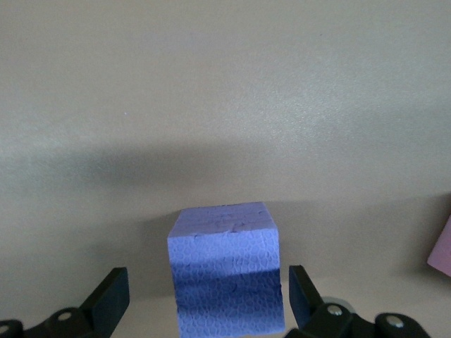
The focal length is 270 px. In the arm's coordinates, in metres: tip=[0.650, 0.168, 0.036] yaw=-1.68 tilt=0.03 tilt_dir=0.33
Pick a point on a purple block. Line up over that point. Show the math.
Purple block: pixel (227, 268)
Spot straight below the gripper: (209, 269)
Gap right in the image ≈ 0.011 m
Gap up in the image ≈ 0.009 m
Image right, in the arm's axes = (cos(yaw), sin(yaw)) = (cos(-1.68), sin(-1.68)) = (-0.109, -0.994)
Image up, in the arm's axes = (-sin(yaw), cos(yaw)) = (0.994, -0.109)
Move = gap right × image right + gap up × image up = 0.011 × (-0.109, -0.994) + 0.009 × (0.994, -0.109) = (0.008, -0.012) m
Target = tip + move = (0.650, 0.168) + (0.008, -0.012) = (0.658, 0.156) m
Length of the move = √(0.008² + (-0.012)²) = 0.014 m
Already lined up (within 0.02 m)? 0.014 < 0.02, so yes
